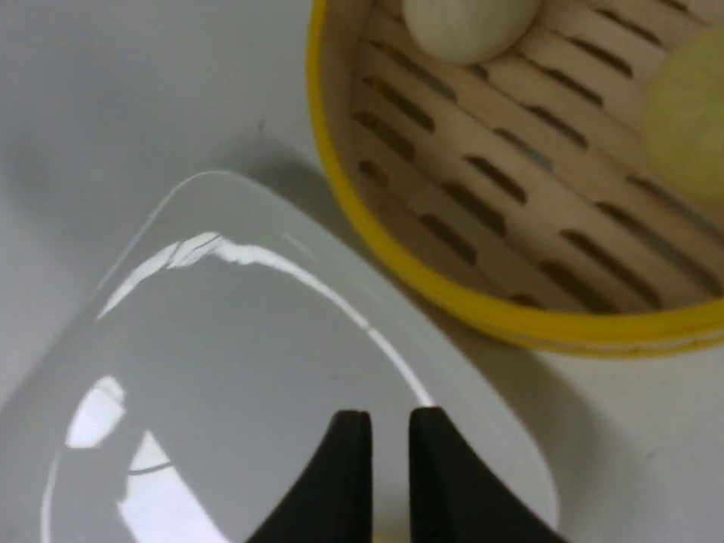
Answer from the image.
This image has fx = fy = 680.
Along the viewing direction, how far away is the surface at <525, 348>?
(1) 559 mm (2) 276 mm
(2) 276 mm
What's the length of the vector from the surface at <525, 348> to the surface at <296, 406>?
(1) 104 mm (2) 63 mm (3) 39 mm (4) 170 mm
(1) 104 mm
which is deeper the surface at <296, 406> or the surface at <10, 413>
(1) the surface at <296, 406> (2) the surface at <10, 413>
(2) the surface at <10, 413>
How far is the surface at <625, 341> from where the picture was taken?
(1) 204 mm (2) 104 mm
(1) 204 mm
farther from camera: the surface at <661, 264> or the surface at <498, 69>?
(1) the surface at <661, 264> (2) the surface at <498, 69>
(2) the surface at <498, 69>
